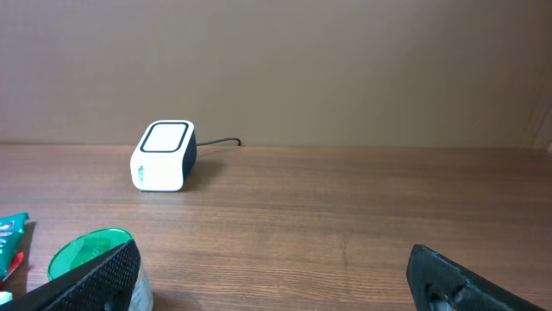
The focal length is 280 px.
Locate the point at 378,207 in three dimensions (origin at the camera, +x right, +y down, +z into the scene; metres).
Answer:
(0.160, 0.081, 0.427)

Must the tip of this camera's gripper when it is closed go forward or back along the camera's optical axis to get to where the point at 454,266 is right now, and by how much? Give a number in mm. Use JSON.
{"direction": "back", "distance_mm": 21}

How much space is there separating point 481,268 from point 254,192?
321 mm

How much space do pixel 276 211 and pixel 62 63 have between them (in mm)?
561

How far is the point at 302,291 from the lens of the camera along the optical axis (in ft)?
0.974

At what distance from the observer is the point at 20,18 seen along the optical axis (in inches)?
21.91

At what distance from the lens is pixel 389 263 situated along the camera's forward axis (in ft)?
1.079

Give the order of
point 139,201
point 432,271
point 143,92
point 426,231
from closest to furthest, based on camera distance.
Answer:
point 432,271
point 426,231
point 139,201
point 143,92

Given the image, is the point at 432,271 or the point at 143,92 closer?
the point at 432,271

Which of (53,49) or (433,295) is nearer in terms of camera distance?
(433,295)

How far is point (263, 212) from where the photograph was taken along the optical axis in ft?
1.391

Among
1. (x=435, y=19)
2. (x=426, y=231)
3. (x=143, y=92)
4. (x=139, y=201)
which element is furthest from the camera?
(x=143, y=92)

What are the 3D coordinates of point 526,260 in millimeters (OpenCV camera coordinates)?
(301, 126, 330)

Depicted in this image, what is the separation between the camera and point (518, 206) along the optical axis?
0.423 metres

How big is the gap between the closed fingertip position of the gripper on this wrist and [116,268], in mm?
48

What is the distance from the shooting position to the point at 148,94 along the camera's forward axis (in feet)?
2.006

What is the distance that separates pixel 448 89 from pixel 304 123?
29.5cm

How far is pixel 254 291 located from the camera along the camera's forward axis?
29.8cm

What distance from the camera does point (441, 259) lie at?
0.257 feet

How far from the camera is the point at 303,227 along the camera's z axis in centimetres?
39.1

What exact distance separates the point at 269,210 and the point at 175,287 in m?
0.171

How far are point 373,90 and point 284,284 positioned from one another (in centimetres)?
42.7

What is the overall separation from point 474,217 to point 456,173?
0.138 metres

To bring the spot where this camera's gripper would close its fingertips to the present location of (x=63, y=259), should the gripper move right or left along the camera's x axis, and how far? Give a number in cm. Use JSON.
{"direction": "left", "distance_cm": 17.5}

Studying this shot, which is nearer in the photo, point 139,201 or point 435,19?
point 139,201

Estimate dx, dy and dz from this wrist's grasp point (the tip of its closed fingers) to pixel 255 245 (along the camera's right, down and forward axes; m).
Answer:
(-0.023, 0.082, 0.265)

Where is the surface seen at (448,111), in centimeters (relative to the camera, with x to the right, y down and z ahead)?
(36.5, -9.1, 58.0)
